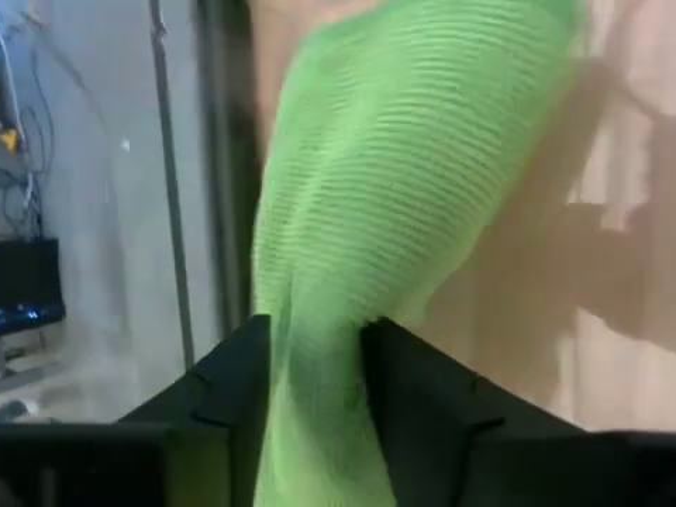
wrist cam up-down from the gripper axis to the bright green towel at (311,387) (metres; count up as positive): -0.004
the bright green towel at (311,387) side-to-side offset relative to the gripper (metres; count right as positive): -0.003
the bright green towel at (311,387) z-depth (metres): 0.098
